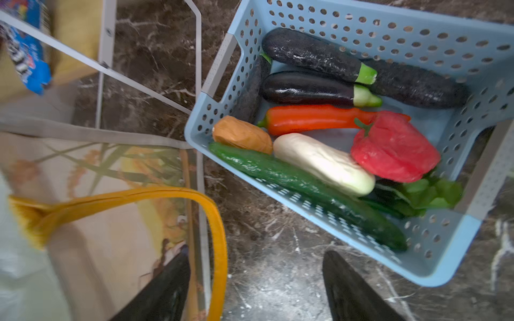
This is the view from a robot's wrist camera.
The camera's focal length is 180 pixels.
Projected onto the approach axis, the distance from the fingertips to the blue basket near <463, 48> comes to 131 mm.
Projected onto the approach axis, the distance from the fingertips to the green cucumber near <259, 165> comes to 117 mm.
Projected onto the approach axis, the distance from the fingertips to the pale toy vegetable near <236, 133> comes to 145 mm.
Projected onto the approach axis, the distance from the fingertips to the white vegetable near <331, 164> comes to 122 mm.
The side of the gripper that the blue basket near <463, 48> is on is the right.
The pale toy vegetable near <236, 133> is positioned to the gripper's left.
